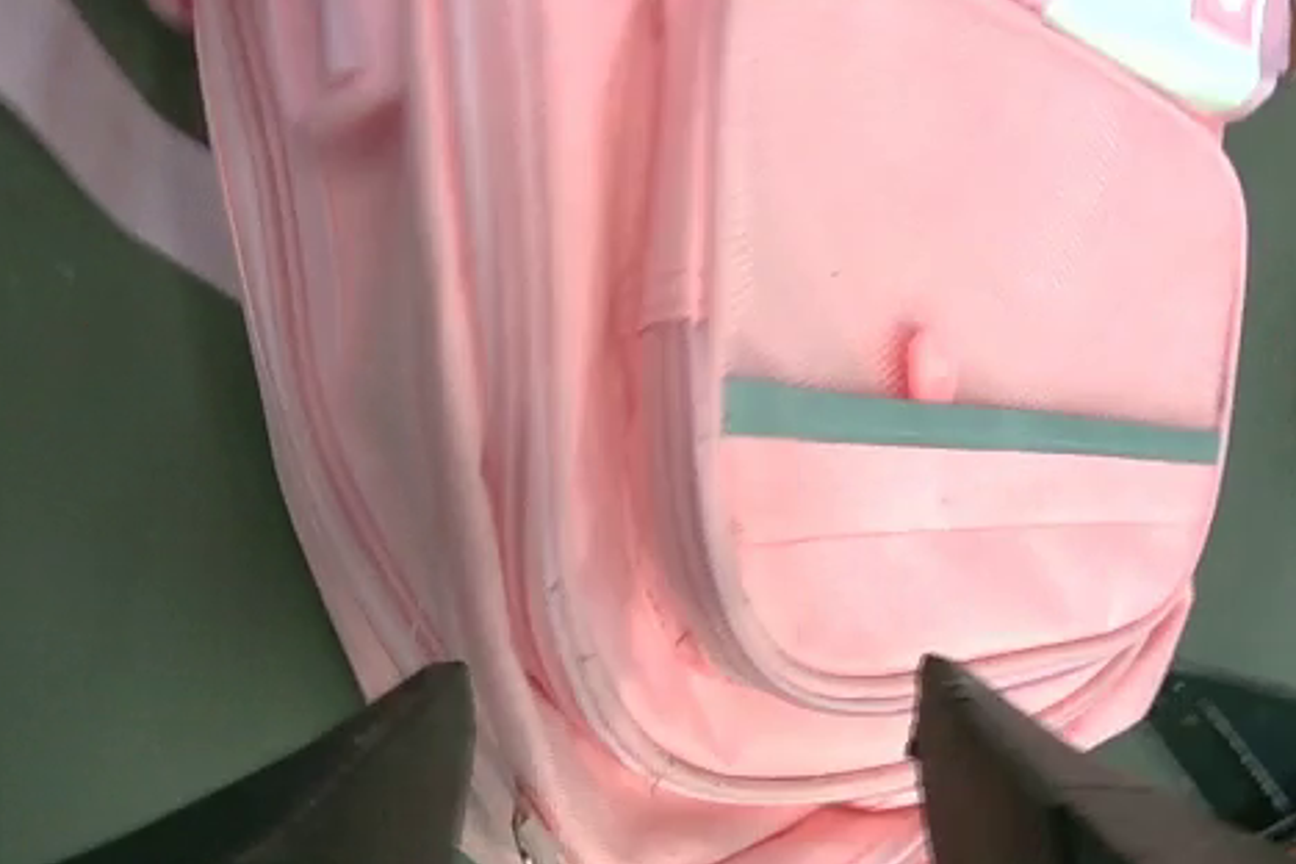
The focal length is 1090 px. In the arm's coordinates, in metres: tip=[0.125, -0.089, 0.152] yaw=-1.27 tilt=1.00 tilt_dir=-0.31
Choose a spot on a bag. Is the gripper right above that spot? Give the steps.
Bag: at (887, 378)
Going straight down, the gripper lands at: (439, 616)
Error right in the picture: about 0.082 m
Error up in the picture: about 0.045 m
Picture right, in the arm's axes = (cos(yaw), sin(yaw)) = (cos(-1.27), sin(-1.27)) = (0.296, -0.955)
Picture up, in the arm's axes = (-sin(yaw), cos(yaw)) = (0.955, 0.296)
Move = error right * picture right + error up * picture up = 0.082 * (0.296, -0.955) + 0.045 * (0.955, 0.296) = (0.067, -0.065) m
Goal = tip + move = (0.125, -0.089) + (0.067, -0.065) = (0.192, -0.154) m
Distance to move = sqrt(0.067^2 + (-0.065)^2) = 0.093 m
Lined up (within 0.02 m)? 0.093 >= 0.02, so no
